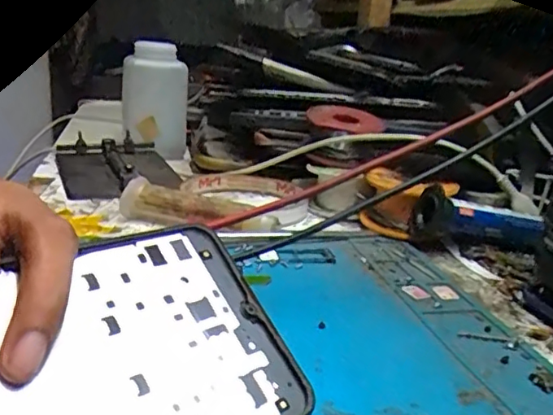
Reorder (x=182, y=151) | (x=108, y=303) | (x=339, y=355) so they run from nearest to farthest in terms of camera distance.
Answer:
(x=108, y=303), (x=339, y=355), (x=182, y=151)

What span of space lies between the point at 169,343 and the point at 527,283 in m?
0.18

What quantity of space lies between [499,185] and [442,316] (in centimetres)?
13.5

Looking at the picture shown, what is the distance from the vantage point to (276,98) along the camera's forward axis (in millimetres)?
444

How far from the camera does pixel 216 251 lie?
7.76 inches

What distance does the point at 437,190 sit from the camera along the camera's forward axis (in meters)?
0.32

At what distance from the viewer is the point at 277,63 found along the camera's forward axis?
456 mm

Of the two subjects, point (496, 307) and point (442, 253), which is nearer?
point (496, 307)

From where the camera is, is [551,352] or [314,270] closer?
[551,352]

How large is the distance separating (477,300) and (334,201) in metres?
0.13

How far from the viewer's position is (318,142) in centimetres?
38.8

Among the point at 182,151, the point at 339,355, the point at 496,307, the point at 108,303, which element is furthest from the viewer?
the point at 182,151

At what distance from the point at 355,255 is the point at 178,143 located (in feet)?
0.88

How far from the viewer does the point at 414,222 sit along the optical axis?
334mm

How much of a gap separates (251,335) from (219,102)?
0.35 metres

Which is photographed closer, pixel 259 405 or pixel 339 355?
pixel 259 405

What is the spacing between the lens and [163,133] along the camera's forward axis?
51.2 centimetres

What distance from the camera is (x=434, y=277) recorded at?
0.948 ft

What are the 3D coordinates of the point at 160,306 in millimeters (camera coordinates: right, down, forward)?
(-34, 29, 173)

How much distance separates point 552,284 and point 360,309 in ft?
0.27

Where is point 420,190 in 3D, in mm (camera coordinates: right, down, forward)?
(80, -10, 326)

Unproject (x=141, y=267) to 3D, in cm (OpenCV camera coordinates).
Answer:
(-4.2, 1.8, 18.0)

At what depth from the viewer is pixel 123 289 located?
171 millimetres
